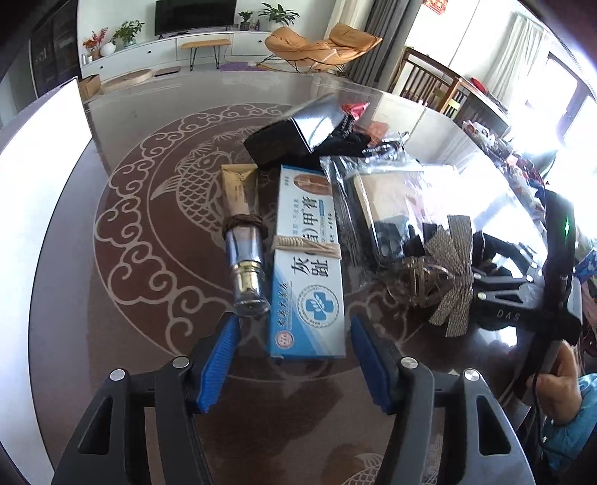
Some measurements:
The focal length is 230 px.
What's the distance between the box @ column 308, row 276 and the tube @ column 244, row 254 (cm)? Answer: Straight line: 4.0 centimeters.
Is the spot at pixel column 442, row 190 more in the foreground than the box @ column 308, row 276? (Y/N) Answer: N.
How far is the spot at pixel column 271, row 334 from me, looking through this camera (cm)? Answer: It's about 10.7 centimeters away.
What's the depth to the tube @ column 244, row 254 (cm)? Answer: About 13.4 centimeters.
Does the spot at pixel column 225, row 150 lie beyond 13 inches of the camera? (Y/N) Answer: N.
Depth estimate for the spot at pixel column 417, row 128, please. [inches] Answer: Around 13.8 inches.
